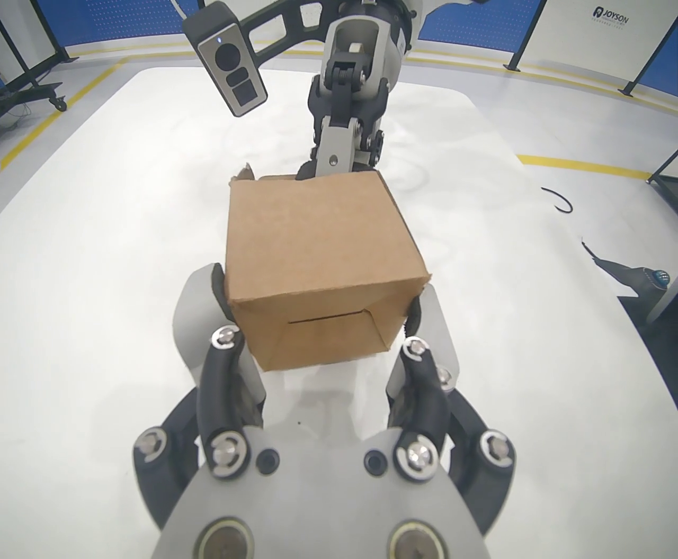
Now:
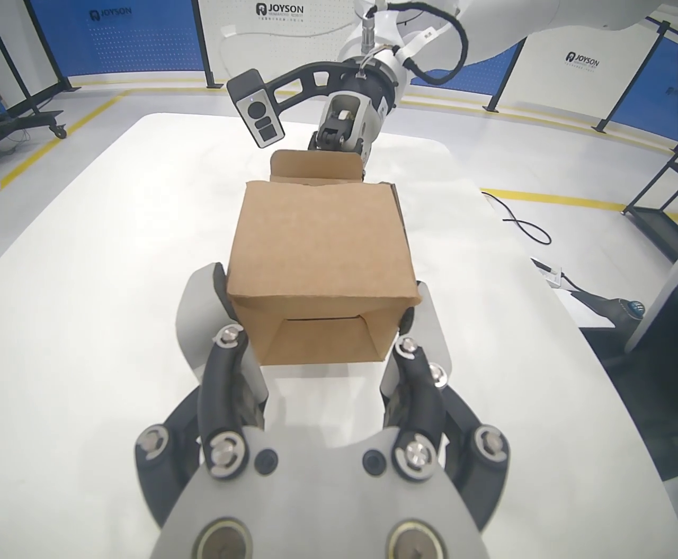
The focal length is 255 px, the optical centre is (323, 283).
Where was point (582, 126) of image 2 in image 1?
[608, 88]
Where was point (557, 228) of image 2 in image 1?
[579, 197]
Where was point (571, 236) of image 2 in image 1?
[593, 205]
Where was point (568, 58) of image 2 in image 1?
[595, 13]
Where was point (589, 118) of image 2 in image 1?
[616, 80]
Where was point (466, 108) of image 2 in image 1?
[485, 67]
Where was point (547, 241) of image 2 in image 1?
[569, 210]
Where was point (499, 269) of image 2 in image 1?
[527, 225]
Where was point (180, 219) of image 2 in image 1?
[180, 174]
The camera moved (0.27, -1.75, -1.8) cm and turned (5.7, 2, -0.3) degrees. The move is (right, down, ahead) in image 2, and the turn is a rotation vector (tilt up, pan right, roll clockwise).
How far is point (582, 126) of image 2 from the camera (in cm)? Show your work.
In image 1: (608, 88)
Lens distortion: too large to triangulate
Depth ~ 260.4 cm
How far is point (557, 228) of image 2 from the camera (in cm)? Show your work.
In image 1: (579, 197)
Lens distortion: too large to triangulate
Depth ~ 135.7 cm
